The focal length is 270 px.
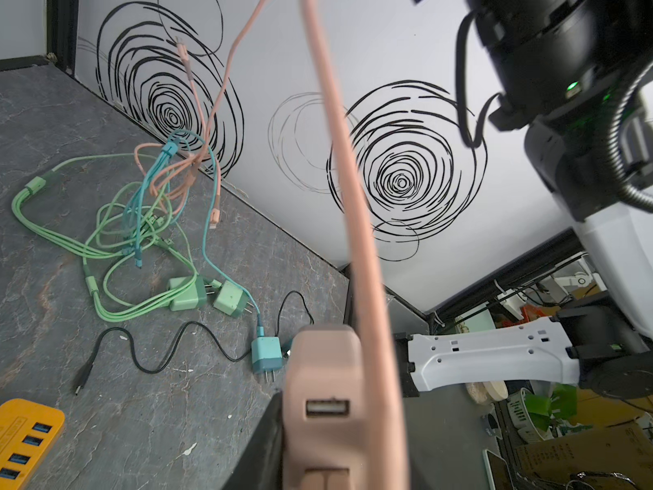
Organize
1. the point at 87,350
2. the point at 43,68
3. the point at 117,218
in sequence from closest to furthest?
the point at 87,350 < the point at 117,218 < the point at 43,68

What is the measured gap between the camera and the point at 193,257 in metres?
0.461

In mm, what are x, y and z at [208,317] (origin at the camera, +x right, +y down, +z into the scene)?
(-181, 104, 419)

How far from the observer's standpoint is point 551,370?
0.326 meters

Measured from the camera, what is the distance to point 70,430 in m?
0.273

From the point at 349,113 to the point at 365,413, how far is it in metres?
0.528

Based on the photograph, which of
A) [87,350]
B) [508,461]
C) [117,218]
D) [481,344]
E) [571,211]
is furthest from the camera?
[508,461]

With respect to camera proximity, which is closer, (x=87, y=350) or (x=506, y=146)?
(x=87, y=350)

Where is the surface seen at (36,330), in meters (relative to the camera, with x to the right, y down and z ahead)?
(-0.317, 0.088, 0.298)

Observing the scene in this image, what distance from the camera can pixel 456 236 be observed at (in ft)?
2.080

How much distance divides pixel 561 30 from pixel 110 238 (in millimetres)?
522

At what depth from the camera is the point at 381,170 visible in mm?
576

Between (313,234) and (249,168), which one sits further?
(313,234)

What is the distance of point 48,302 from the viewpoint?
0.317 m

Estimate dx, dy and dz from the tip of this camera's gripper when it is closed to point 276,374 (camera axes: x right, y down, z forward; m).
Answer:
(-0.080, 0.141, 0.341)

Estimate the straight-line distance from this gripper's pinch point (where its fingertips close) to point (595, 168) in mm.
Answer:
239

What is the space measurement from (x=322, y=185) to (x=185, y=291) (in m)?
0.349

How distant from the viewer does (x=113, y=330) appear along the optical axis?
1.111 ft

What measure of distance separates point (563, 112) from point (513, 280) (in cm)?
56.0

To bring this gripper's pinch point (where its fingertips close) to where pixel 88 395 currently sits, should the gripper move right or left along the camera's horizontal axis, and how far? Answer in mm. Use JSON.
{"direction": "left", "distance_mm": 257}

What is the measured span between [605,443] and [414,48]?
2.504m

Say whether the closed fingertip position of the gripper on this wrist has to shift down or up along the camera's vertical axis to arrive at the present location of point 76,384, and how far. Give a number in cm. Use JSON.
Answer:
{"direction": "down", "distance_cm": 8.7}

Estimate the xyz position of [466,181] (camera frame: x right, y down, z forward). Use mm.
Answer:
(287, -121, 560)

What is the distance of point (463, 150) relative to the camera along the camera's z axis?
1.730 feet

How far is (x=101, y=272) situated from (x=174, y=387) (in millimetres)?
175

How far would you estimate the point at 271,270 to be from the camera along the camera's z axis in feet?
1.787

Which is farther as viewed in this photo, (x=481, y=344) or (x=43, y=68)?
(x=43, y=68)
